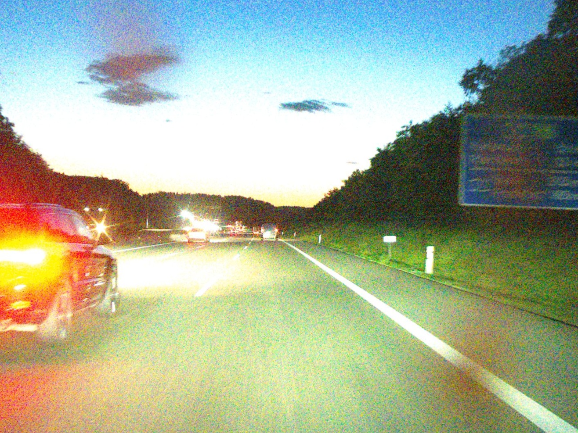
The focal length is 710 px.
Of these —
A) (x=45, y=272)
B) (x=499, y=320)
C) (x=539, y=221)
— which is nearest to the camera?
(x=45, y=272)

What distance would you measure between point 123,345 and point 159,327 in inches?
62.7

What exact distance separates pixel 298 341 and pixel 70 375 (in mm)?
3385

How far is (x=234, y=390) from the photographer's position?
22.0 ft

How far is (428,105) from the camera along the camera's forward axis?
24.7 meters

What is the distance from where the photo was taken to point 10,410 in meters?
5.77

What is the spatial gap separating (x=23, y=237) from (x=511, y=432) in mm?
5220

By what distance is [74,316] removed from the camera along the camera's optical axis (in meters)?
9.42

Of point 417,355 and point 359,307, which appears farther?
point 359,307

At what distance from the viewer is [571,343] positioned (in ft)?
32.9

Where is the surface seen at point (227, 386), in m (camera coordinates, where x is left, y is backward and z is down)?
(0.60, -6.90, 1.58)

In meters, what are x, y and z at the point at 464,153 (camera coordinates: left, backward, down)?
(-6.03, -24.45, -2.08)

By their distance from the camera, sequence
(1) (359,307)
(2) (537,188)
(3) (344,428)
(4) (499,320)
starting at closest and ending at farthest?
(3) (344,428)
(4) (499,320)
(1) (359,307)
(2) (537,188)

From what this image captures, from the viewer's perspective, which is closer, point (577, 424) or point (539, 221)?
point (577, 424)

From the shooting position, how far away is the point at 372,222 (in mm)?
73873

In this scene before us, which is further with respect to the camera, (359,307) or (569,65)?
(569,65)

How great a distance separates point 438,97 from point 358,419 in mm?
20159

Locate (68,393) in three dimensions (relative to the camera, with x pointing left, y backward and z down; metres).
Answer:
(2.03, -6.51, 1.56)

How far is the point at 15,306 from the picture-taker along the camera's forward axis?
719 centimetres

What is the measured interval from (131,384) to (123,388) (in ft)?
0.48

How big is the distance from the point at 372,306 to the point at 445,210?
30426 millimetres

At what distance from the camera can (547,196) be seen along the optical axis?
79.7ft

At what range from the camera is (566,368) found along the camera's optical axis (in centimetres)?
811
